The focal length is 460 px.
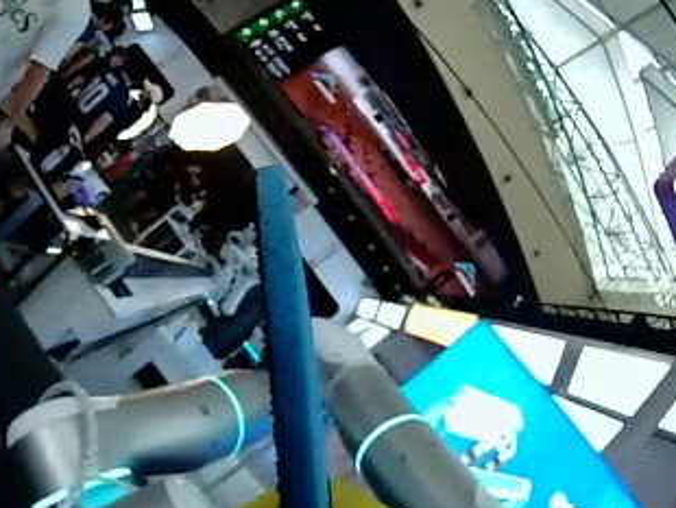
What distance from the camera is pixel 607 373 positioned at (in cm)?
311.2

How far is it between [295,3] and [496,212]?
4.215 m

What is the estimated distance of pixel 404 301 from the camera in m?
6.718

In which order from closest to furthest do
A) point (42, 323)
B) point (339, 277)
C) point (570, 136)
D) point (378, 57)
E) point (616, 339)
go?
point (42, 323) → point (616, 339) → point (570, 136) → point (378, 57) → point (339, 277)

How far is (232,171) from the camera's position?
6273 mm

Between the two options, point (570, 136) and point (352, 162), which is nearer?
point (570, 136)

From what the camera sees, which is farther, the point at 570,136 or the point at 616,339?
the point at 570,136

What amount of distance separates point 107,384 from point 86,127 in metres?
1.797

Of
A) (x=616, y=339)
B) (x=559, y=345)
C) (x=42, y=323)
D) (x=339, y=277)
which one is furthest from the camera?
(x=339, y=277)

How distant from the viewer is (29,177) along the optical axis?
5.625 feet

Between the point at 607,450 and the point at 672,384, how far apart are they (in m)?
0.443

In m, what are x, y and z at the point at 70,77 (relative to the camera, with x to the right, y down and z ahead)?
(-1.862, -1.308, 2.714)

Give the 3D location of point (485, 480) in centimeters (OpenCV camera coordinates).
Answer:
(52.9, 78.5, 142.6)

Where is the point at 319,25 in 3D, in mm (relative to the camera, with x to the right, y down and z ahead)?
(-243, -3371, 6182)

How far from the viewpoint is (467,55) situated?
17.655 ft

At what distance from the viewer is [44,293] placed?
2.257m

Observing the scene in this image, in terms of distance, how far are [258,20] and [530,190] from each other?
4.480 m

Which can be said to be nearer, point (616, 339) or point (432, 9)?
point (616, 339)

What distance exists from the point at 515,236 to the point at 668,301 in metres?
2.450

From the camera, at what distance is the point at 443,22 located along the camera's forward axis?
524.1 centimetres

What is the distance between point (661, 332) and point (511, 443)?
3.659 meters

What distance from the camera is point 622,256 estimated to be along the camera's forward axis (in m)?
4.912

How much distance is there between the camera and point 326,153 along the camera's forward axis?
21.428 feet
